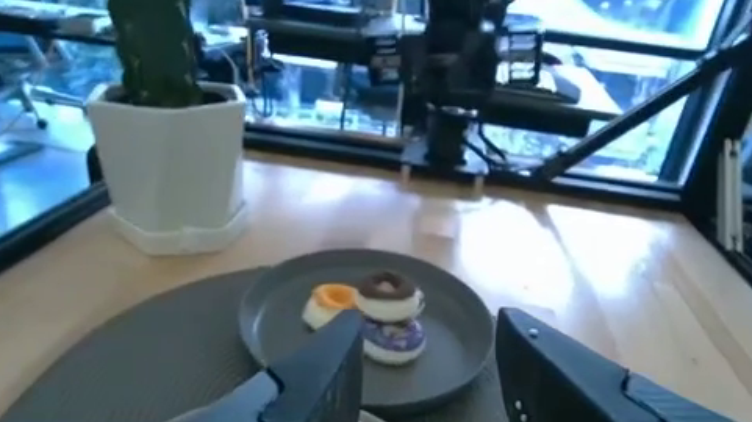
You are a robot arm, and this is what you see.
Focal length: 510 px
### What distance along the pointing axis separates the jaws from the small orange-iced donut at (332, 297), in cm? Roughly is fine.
Roughly 27cm.

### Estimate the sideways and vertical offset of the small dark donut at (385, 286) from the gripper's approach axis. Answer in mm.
To line the gripper up with the small dark donut at (385, 286) in its own frame, it should move 13mm left and 105mm down.

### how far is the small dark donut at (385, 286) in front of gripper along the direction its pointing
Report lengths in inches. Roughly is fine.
Something like 10in.

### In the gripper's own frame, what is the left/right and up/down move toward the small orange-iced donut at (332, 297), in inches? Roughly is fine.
The sideways and vertical offset from the gripper's axis to the small orange-iced donut at (332, 297) is 2in left and 5in down.

